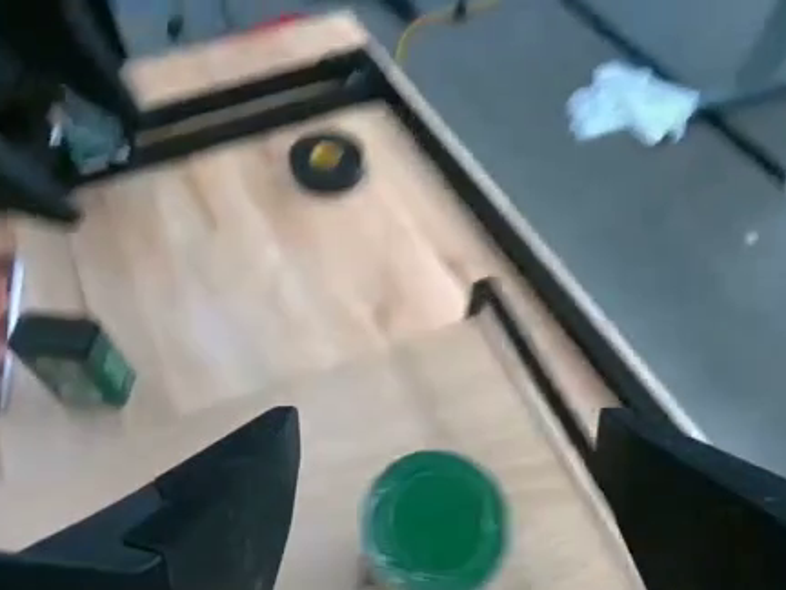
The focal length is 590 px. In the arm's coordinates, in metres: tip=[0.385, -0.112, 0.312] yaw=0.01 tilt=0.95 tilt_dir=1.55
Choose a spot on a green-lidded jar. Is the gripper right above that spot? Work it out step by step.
Green-lidded jar: pixel (430, 519)
Where the gripper would land: (423, 538)
Gap right in the image ≈ 0.002 m
Gap up in the image ≈ 0.006 m
Image right, in the arm's axes = (cos(yaw), sin(yaw)) = (cos(0.01), sin(0.01)) = (1.000, 0.010)
Image up, in the arm's axes = (-sin(yaw), cos(yaw)) = (-0.010, 1.000)
Move = gap right · image right + gap up · image up = 0.002 · (1.000, 0.010) + 0.006 · (-0.010, 1.000) = (0.002, 0.006) m
New position = tip + move = (0.385, -0.112) + (0.002, 0.006) = (0.387, -0.106) m
Distance to move = √(0.002² + 0.006²) = 0.006 m
Lined up (within 0.02 m)? 0.006 < 0.02, so yes
